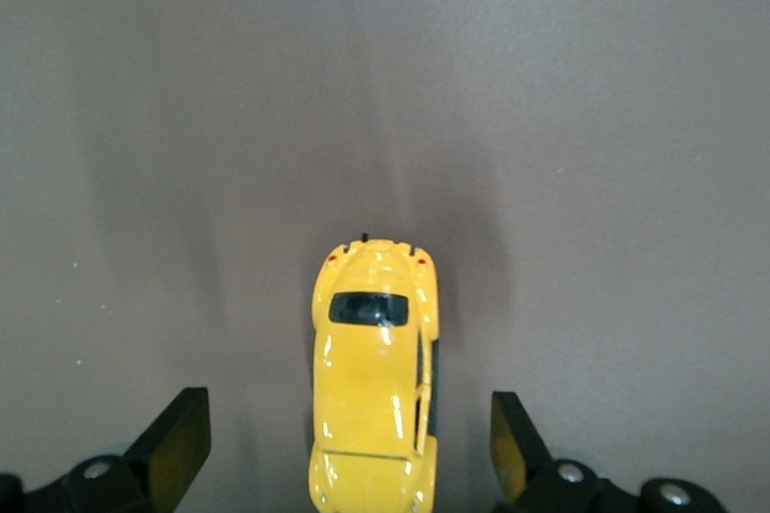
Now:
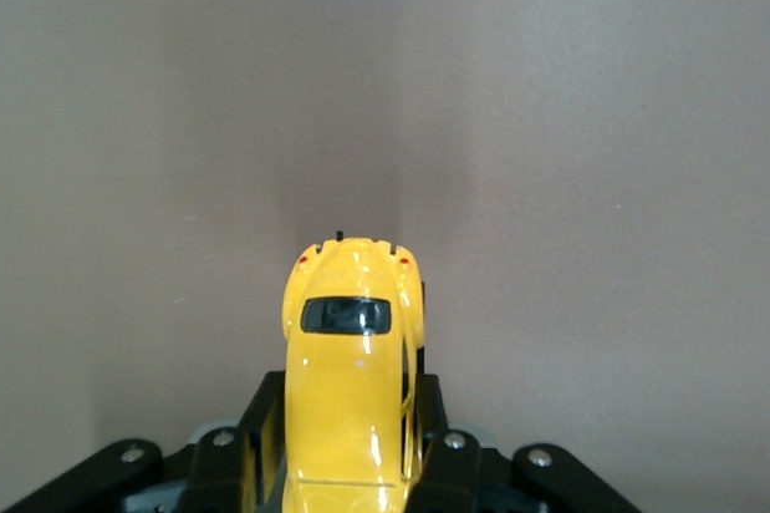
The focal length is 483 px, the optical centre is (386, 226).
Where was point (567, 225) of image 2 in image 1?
[501, 205]
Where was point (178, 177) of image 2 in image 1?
[49, 220]
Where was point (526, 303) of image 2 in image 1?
[469, 303]
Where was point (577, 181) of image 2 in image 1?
[503, 150]
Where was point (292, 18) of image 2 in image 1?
[146, 14]
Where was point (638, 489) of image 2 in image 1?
hidden
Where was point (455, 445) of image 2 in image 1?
on the gripper
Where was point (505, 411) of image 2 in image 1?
[466, 435]
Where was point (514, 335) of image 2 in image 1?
[461, 344]
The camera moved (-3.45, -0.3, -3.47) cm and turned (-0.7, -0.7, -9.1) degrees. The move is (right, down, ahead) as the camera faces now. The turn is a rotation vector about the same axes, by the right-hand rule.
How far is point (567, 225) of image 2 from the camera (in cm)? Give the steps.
Same point in image 1: (501, 205)
Lens distortion: small
Corrected for the turn = (501, 205) rotated by (0.7, 0.7, 9.1) degrees = (510, 218)
Disparity in x = 510 - 567 = -57 px
Pixels from centre = 510 - 386 = 124 px
Depth = (focal length * move right - pixels from centre * move ahead) / disparity = (483 * (-3.45) - 124 * (-3.47)) / (-57) = (-1666.35 - (-430.28)) / (-57) = -1236.07 / (-57) = 21.7 cm
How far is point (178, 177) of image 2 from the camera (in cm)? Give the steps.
Same point in image 1: (49, 220)
Lens distortion: small
Corrected for the turn = (49, 220) rotated by (0.7, 0.7, 9.1) degrees = (63, 162)
Disparity in x = 63 - 178 = -115 px
Pixels from centre = 63 - 386 = -323 px
Depth = (focal length * move right - pixels from centre * move ahead) / disparity = (483 * (-3.45) - (-323) * (-3.47)) / (-115) = (-1666.35 - 1120.81) / (-115) = -2787.16 / (-115) = 24.2 cm
